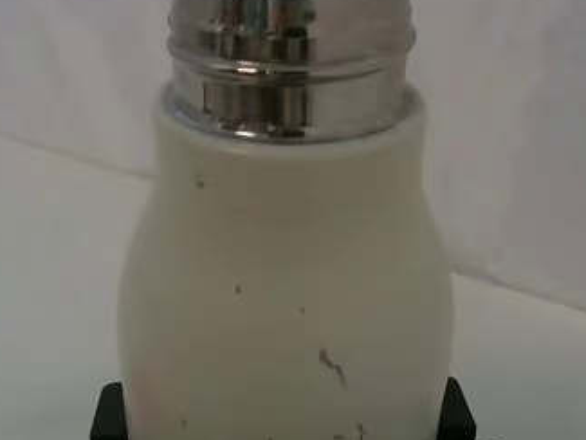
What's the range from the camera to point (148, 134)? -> Roughly 51.1 centimeters
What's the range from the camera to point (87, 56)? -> Roughly 50.1 centimeters
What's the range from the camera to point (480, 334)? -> Roughly 39.5 centimeters
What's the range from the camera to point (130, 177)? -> Roughly 54.6 centimeters
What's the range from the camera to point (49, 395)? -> Roughly 34.6 centimeters
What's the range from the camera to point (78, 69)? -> Roughly 51.2 centimeters
